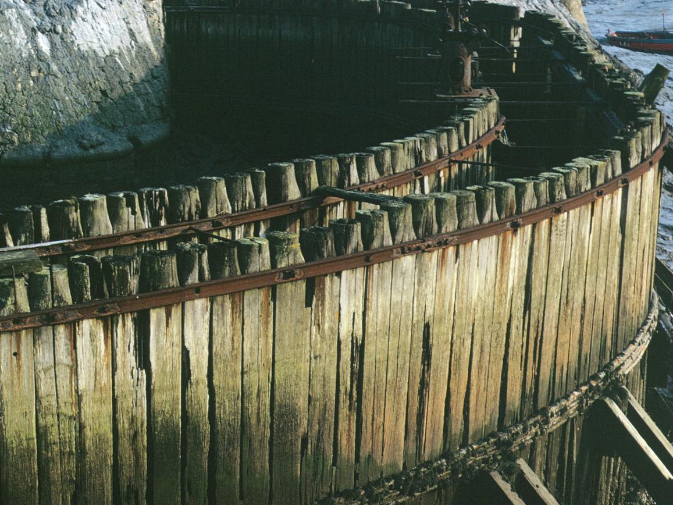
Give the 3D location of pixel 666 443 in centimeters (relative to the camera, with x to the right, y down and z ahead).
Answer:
(265, 153, 924)

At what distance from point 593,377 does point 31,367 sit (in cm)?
471

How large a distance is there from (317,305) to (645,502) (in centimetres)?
559

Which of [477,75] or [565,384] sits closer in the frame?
[565,384]

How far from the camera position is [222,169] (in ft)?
61.8

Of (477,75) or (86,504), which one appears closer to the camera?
(86,504)

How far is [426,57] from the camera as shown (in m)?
14.2

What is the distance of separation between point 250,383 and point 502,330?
2.03 m

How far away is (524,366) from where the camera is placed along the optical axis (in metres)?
7.94

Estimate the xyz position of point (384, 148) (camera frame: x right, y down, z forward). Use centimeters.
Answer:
(39, -85, 945)

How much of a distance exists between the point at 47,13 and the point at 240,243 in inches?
521

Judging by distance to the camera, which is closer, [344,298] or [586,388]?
[344,298]

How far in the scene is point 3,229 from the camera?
288 inches

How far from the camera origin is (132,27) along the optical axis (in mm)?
19586

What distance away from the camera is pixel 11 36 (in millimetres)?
17266

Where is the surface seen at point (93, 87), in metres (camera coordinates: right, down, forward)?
(-3.93, -2.66, 18.47)

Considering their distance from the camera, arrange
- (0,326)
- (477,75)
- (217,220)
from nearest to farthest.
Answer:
(0,326)
(217,220)
(477,75)

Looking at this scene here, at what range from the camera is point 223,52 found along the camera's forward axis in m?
19.3

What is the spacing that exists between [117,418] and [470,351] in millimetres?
2498

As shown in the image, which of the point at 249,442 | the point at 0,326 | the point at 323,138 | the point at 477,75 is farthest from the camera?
the point at 323,138

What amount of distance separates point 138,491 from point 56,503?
0.46m

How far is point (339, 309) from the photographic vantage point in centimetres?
663

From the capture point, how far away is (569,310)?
826 centimetres
